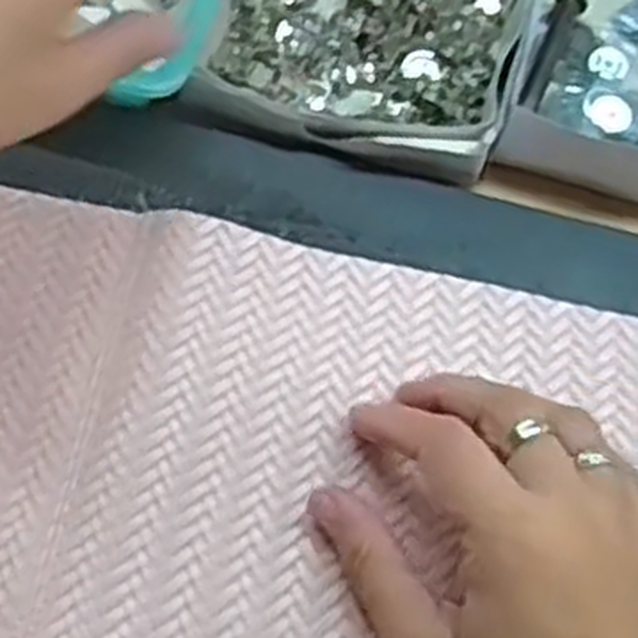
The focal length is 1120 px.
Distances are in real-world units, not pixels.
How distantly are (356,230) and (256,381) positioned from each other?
0.077 m

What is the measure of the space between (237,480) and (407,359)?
76 mm

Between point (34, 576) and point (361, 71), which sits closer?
point (34, 576)

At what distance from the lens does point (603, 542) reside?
35.1cm

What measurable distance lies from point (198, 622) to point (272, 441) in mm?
64

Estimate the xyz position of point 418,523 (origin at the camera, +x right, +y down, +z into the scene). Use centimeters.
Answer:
(3.2, 6.7, 38.9)

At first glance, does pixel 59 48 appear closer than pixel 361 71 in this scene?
Yes

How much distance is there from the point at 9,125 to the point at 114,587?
15.2 centimetres

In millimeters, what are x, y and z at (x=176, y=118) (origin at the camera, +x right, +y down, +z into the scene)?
(-59, -83, 456)

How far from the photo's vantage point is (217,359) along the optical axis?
1.313ft

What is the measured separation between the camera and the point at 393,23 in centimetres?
50.3

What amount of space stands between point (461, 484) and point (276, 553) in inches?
2.82

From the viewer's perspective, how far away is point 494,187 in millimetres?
480

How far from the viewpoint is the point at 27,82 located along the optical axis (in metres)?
0.309

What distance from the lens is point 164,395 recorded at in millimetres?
392

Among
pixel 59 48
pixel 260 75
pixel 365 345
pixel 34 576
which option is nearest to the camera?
pixel 59 48

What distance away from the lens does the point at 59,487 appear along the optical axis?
378mm

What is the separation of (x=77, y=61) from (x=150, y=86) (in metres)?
0.090

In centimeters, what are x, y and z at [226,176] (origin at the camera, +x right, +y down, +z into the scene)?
(-3.7, -5.6, 44.0)

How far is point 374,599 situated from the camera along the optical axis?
0.358m

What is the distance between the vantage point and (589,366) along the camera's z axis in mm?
422

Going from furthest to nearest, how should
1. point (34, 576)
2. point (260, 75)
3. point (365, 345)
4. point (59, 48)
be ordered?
point (260, 75)
point (365, 345)
point (34, 576)
point (59, 48)

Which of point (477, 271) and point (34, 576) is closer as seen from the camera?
point (34, 576)
